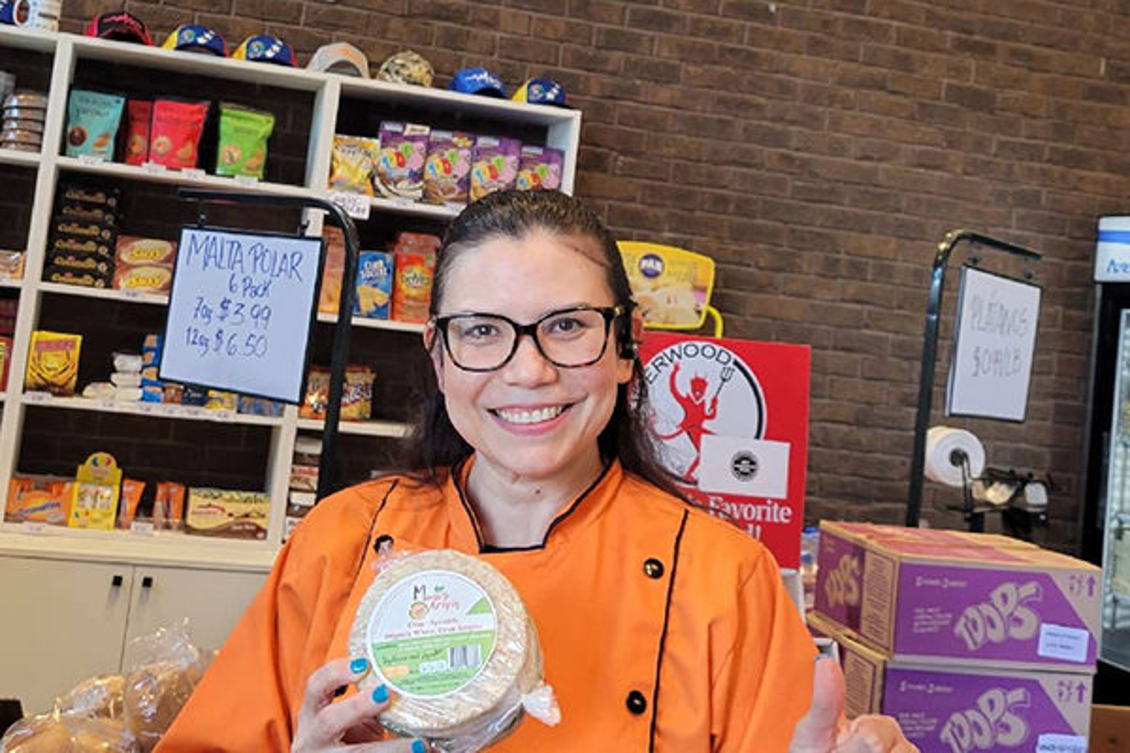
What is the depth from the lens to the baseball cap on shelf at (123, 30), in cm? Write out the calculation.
Edge pixels: (85, 29), (152, 39)
Actual size across the line of sight ≈ 23.6 cm
Size in pixels = √((152 − 85)² + (39 − 29)²) = 68 px
Focal length ≈ 1080 px
Distance = focal length × actual size / size in pixels = 1080 × 23.6 / 68 = 374.8 cm
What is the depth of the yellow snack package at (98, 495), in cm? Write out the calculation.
Edge pixels: (101, 452), (91, 529)
Actual size across the line of sight ≈ 27.3 cm
Size in pixels = √((101 − 91)² + (529 − 452)²) = 78 px
Distance = focal length × actual size / size in pixels = 1080 × 27.3 / 78 = 378.0 cm
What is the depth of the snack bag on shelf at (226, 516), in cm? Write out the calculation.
Edge pixels: (185, 509), (268, 516)
Actual size across the line of sight ≈ 30.1 cm
Size in pixels = √((268 − 185)² + (516 − 509)²) = 83 px
Distance = focal length × actual size / size in pixels = 1080 × 30.1 / 83 = 391.7 cm
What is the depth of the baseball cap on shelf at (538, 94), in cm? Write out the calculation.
Edge pixels: (511, 95), (566, 101)
Actual size across the line of sight ≈ 20.9 cm
Size in pixels = √((566 − 511)² + (101 − 95)²) = 55 px
Distance = focal length × actual size / size in pixels = 1080 × 20.9 / 55 = 410.4 cm
